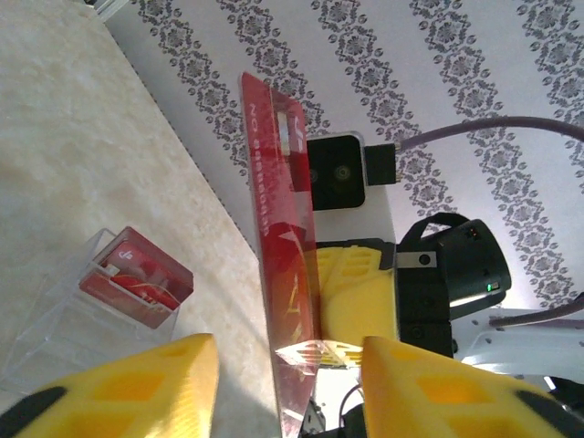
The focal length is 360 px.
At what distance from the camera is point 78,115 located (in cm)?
43.4

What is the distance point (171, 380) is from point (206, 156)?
675 mm

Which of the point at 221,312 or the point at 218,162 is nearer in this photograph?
the point at 221,312

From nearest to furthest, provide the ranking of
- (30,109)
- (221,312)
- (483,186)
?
(30,109), (221,312), (483,186)

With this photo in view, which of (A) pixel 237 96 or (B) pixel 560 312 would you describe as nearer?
(B) pixel 560 312

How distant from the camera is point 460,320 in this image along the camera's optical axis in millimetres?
325

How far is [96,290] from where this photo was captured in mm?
302

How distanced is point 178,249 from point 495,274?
38.1 centimetres

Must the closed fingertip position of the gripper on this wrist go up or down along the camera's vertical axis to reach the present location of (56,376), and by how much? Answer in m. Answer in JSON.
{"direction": "down", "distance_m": 0.087}

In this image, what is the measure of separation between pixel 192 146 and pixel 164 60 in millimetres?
162

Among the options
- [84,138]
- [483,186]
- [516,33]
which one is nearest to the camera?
[84,138]

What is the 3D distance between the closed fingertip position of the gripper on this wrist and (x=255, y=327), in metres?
0.508

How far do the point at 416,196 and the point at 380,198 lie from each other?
51.1 centimetres

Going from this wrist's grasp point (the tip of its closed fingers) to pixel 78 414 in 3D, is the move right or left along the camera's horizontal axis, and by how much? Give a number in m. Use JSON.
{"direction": "left", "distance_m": 0.035}

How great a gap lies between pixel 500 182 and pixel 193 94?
58.8cm

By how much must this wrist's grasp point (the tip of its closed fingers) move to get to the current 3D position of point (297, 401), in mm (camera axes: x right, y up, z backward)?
(3, -22, -18)

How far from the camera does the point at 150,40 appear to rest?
64.8cm

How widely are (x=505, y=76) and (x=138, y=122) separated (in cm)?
59.5

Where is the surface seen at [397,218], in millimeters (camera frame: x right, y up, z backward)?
(216, 7, -695)

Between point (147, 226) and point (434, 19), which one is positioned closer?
point (147, 226)

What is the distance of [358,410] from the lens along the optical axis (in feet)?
1.706

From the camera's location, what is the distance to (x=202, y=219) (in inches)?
23.06

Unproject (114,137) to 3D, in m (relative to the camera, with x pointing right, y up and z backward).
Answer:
(-0.230, 0.114, -0.478)

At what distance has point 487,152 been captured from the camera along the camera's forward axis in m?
0.631

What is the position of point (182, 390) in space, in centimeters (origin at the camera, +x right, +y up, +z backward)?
(-1.9, -3.0, -6.5)

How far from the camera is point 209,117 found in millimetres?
684

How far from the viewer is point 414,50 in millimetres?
592
